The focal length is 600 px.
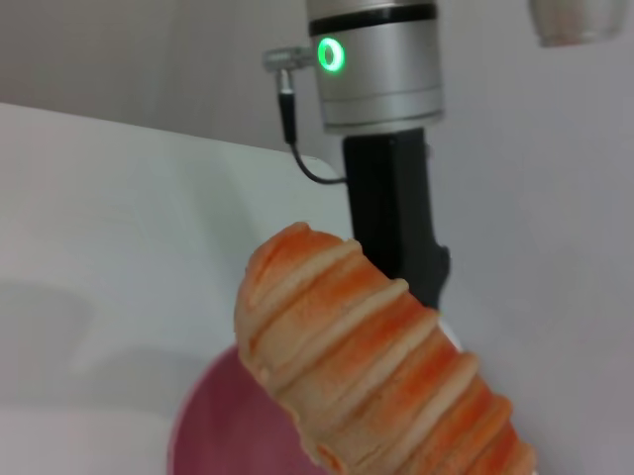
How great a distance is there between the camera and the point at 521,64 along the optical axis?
24.46 inches

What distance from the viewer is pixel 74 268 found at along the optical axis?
519mm

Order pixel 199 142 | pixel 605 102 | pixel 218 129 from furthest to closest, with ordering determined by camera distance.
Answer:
pixel 218 129 > pixel 199 142 > pixel 605 102

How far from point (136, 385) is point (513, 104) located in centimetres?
45.8

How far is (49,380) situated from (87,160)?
1.062 ft

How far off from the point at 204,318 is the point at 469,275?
312 millimetres

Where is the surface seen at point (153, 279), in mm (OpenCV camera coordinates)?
(-155, 37, 545)

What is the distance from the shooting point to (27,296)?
1.553 ft

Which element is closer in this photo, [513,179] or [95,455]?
[95,455]

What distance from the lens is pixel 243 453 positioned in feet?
1.363

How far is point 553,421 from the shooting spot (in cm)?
58.9

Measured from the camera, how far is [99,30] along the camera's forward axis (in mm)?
1255

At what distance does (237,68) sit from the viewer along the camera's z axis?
3.716 feet

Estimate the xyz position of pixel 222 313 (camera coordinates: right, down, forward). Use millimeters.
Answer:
(-91, 67, 541)

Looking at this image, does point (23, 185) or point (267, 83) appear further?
point (267, 83)

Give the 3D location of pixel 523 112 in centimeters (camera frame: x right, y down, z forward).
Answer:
(20.5, -13.0, 62.0)

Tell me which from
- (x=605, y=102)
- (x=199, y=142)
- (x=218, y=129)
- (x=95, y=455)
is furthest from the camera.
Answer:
(x=218, y=129)

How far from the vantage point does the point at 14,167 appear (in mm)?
611

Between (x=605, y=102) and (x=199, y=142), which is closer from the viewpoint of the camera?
(x=605, y=102)

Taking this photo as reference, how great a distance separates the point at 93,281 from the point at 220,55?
774 mm

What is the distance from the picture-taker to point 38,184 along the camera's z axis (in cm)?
60.2

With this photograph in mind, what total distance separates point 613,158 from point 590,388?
21.1cm

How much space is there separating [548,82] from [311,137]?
1.409 ft
